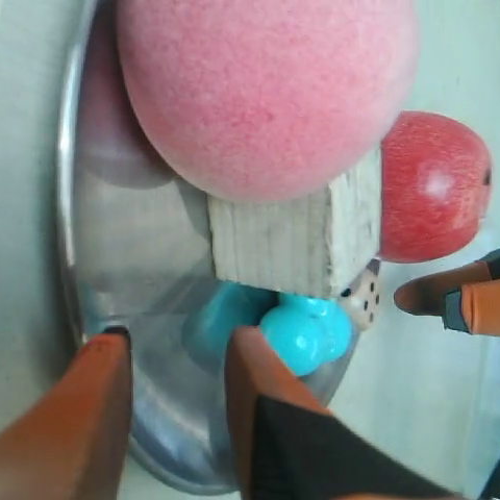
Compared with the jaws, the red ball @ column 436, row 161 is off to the right.
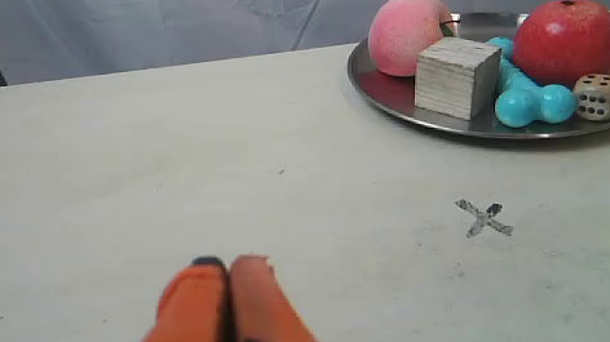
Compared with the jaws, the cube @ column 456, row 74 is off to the right.
